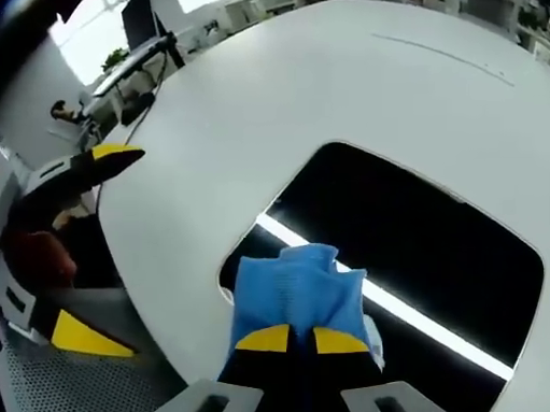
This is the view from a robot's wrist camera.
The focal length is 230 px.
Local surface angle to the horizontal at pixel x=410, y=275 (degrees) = 0
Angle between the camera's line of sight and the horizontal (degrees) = 55
